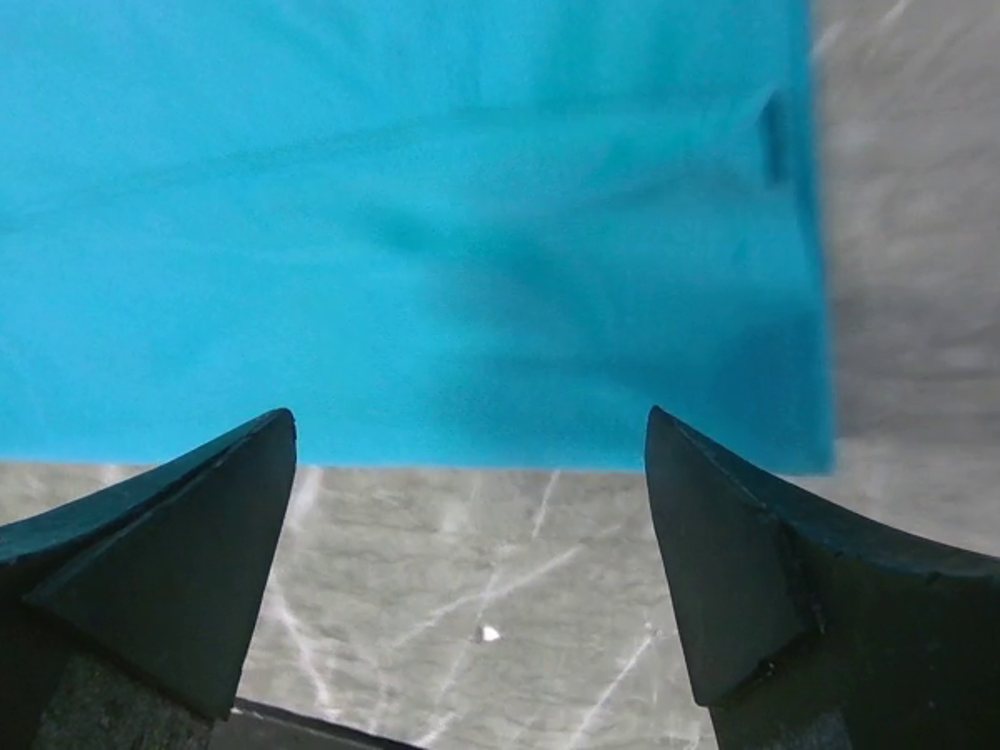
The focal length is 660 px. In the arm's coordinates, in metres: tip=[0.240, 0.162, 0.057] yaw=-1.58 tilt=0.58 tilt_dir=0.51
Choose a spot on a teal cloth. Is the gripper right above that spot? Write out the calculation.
Teal cloth: pixel (467, 207)
Spot straight below the gripper: (518, 360)
Gap right in the image ≈ -0.014 m
Gap up in the image ≈ 0.042 m
Image right, in the arm's axes = (cos(yaw), sin(yaw)) = (cos(-1.58), sin(-1.58)) = (-0.009, -1.000)
Image up, in the arm's axes = (-sin(yaw), cos(yaw)) = (1.000, -0.009)
Move = gap right * image right + gap up * image up = -0.014 * (-0.009, -1.000) + 0.042 * (1.000, -0.009) = (0.042, 0.014) m
New position = tip + move = (0.240, 0.162) + (0.042, 0.014) = (0.282, 0.176) m
Length of the move = sqrt(0.042^2 + 0.014^2) = 0.044 m
Lined up (within 0.02 m)? 0.044 >= 0.02, so no
